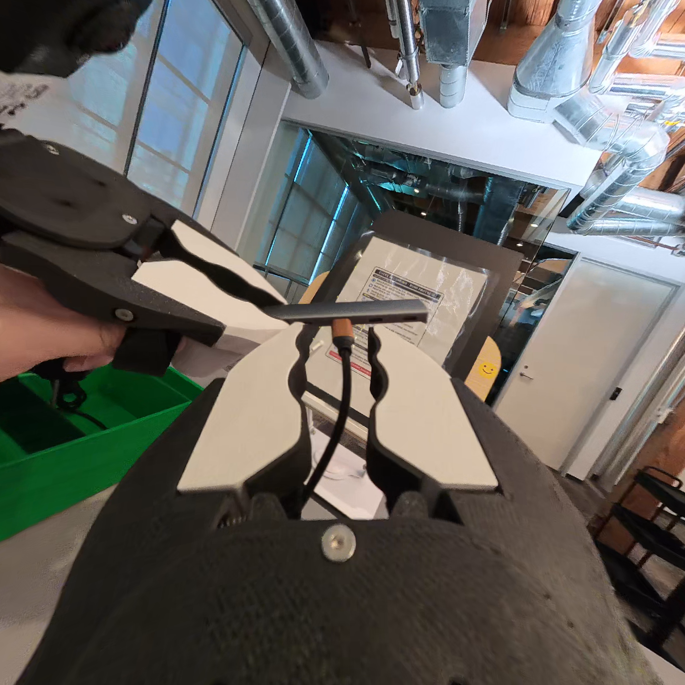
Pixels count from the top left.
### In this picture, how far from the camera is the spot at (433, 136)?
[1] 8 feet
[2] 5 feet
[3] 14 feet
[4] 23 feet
1

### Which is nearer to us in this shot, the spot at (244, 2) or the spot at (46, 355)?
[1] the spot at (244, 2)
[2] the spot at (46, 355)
2

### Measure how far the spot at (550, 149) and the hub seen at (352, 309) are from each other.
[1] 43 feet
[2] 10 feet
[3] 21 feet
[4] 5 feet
2

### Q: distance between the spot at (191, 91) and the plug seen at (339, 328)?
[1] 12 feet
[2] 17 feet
1

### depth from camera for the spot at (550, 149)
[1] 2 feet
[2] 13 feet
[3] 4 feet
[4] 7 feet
4

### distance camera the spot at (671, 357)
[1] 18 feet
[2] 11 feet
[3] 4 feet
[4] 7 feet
2

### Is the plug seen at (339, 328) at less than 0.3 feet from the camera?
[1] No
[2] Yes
1

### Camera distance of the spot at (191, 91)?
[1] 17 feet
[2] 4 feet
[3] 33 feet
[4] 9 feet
4

